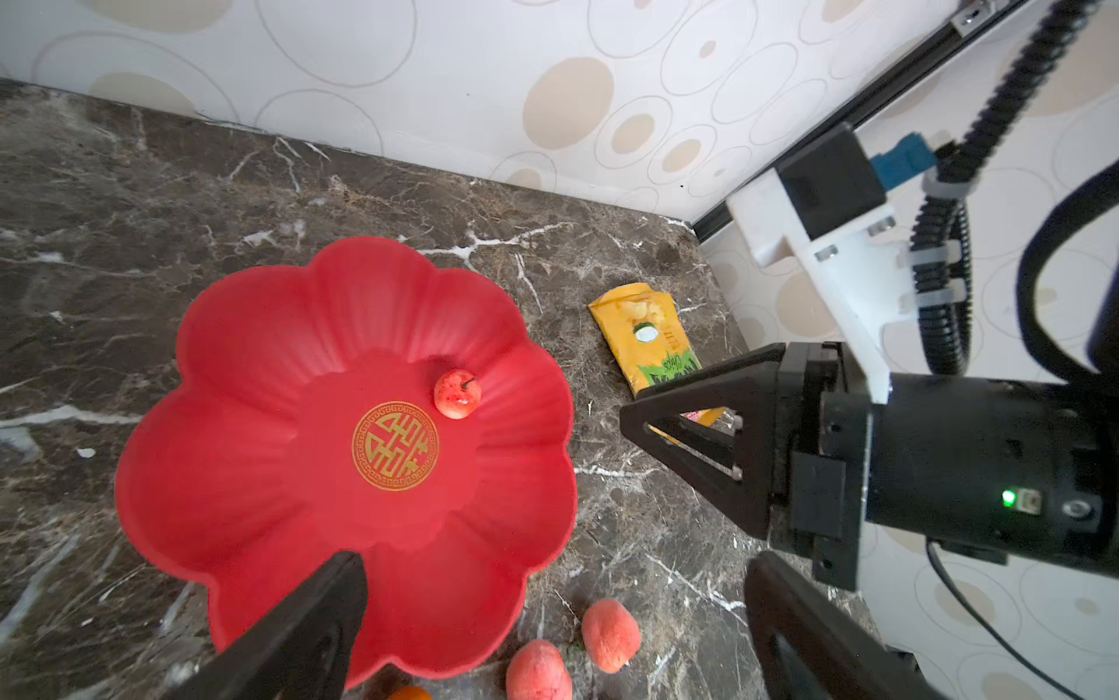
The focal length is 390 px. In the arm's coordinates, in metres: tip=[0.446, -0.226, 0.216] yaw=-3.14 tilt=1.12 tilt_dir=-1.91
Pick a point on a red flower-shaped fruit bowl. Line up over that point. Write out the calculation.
Red flower-shaped fruit bowl: at (301, 455)
Where the gripper would land: (365, 592)
Offset right in the image ≈ -0.056 m
Offset up in the image ≈ 0.068 m
Image right, in the arm's axes = (cos(yaw), sin(yaw)) = (cos(-3.14), sin(-3.14)) = (-1.000, -0.002)
Image up, in the arm's axes = (-sin(yaw), cos(yaw)) = (0.002, -1.000)
Move = offset right * image right + offset up * image up = -0.056 * (-1.000, -0.002) + 0.068 * (0.002, -1.000) = (0.056, -0.068) m
Goal = tip + move = (0.446, -0.226) + (0.056, -0.068) = (0.502, -0.294) m
Length of the move = sqrt(0.056^2 + (-0.068)^2) = 0.088 m
Lined up before the move (within 0.02 m)? 0.088 >= 0.02, so no
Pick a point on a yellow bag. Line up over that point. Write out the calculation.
Yellow bag: at (635, 312)
Where the gripper would land: (365, 592)
Offset right in the image ≈ 0.242 m
Offset up in the image ≈ 0.281 m
Image right, in the arm's axes = (cos(yaw), sin(yaw)) = (cos(-3.14), sin(-3.14)) = (-1.000, -0.002)
Image up, in the arm's axes = (-sin(yaw), cos(yaw)) = (0.002, -1.000)
Move = offset right * image right + offset up * image up = 0.242 * (-1.000, -0.002) + 0.281 * (0.002, -1.000) = (-0.241, -0.281) m
Goal = tip + move = (0.446, -0.226) + (-0.241, -0.281) = (0.205, -0.507) m
Length of the move = sqrt((-0.241)^2 + (-0.281)^2) = 0.370 m
Lined up before the move (within 0.02 m)? 0.370 >= 0.02, so no
